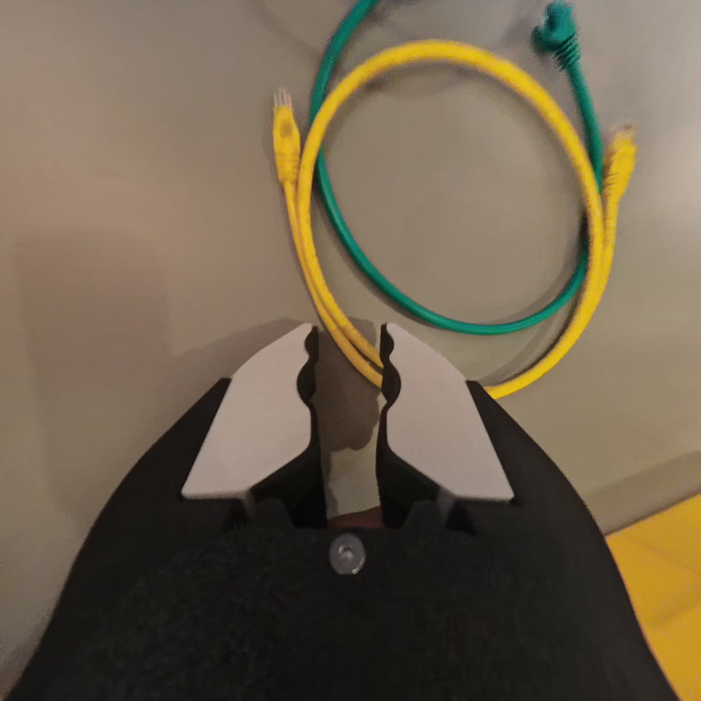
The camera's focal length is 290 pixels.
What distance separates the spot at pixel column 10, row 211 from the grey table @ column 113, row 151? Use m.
About 0.045 m.
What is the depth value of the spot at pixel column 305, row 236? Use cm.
About 13.4 cm.
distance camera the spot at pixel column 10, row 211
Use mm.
About 115 mm.
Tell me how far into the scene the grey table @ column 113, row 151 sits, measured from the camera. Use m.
About 0.122 m.
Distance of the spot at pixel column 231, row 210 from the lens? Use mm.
About 134 mm.
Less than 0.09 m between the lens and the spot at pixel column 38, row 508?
Nope.
